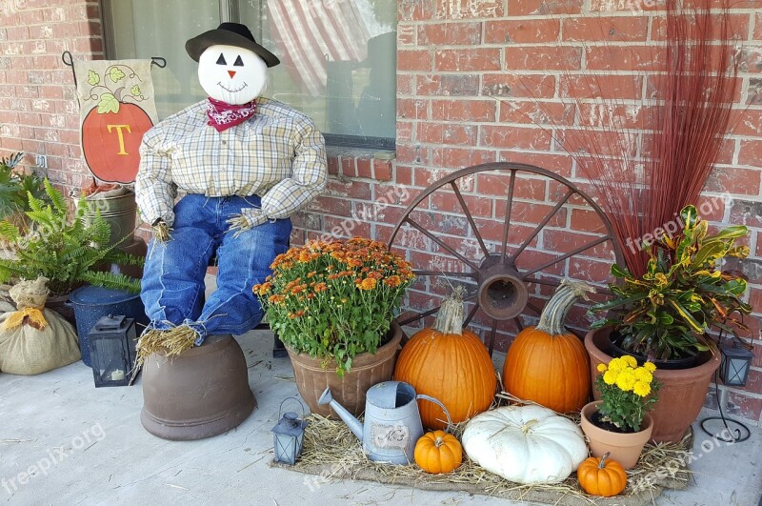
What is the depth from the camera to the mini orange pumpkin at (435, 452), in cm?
195.4
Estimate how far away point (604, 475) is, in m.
1.828
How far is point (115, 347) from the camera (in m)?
2.537
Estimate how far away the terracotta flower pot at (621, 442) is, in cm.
189.6
